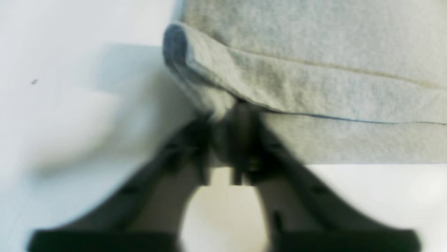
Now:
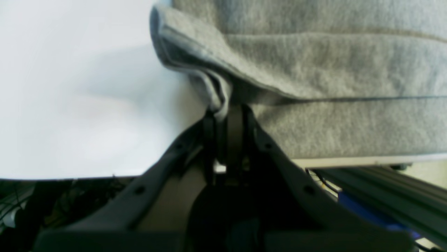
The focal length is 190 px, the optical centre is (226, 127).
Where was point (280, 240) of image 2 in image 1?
on the gripper
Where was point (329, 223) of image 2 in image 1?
on the gripper
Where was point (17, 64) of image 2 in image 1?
out of view
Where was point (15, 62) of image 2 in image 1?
out of view
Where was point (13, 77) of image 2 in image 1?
out of view
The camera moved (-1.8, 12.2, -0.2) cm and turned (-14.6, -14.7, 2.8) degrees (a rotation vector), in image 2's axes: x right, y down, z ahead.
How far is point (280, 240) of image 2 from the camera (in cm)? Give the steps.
In image 1: it moves with the camera, so can't triangulate
Depth by eye ≈ 4.1 cm
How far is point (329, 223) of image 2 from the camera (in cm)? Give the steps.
In image 1: it moves with the camera, so can't triangulate
Depth by eye ≈ 5.1 cm
